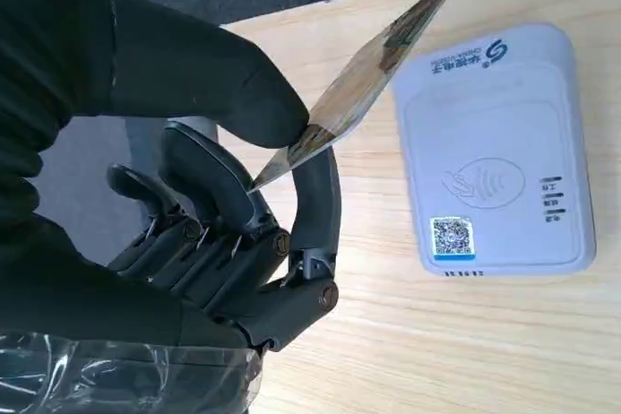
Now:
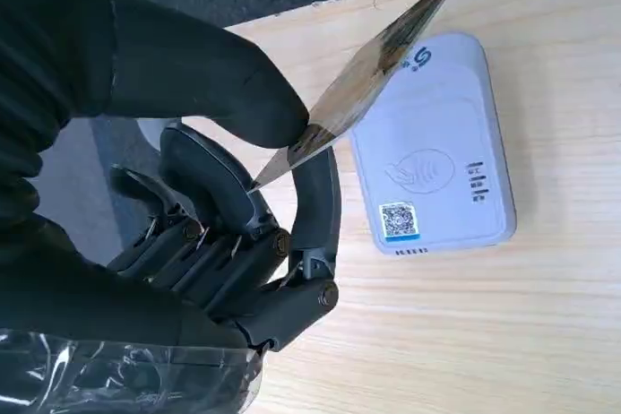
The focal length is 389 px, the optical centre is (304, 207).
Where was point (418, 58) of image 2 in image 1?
[490, 53]
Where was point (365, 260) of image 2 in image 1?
[406, 277]
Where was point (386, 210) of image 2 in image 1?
[438, 224]
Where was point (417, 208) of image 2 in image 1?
[475, 225]
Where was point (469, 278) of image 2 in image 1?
[528, 308]
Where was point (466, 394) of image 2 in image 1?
out of view
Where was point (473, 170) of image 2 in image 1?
[548, 186]
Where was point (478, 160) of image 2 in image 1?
[555, 175]
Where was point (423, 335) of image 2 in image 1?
[467, 368]
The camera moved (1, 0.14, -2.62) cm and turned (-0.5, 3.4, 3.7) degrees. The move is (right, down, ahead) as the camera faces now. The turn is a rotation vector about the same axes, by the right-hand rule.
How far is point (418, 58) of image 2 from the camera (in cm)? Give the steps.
In image 1: (490, 53)
Lens distortion: small
Corrected for the turn = (490, 53) rotated by (0.5, -3.4, -3.7) degrees = (453, 42)
Parallax in x = 453 − 418 = 35 px
Pixels from centre = 453 − 304 = 149 px
Depth = (focal length × move right − pixels from centre × move ahead) ÷ parallax = (389 × 1 − 149 × (-2.62)) ÷ 35 = (389 − (-390.38)) ÷ 35 = 779.38 ÷ 35 = 22.3 cm
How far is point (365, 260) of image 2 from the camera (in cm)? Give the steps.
In image 1: (406, 277)
Lens distortion: small
Corrected for the turn = (406, 277) rotated by (0.5, -3.4, -3.7) degrees = (386, 267)
Parallax in x = 386 − 365 = 21 px
Pixels from centre = 386 − 304 = 82 px
Depth = (focal length × move right − pixels from centre × move ahead) ÷ parallax = (389 × 1 − 82 × (-2.62)) ÷ 21 = (389 − (-214.84)) ÷ 21 = 603.84 ÷ 21 = 28.8 cm
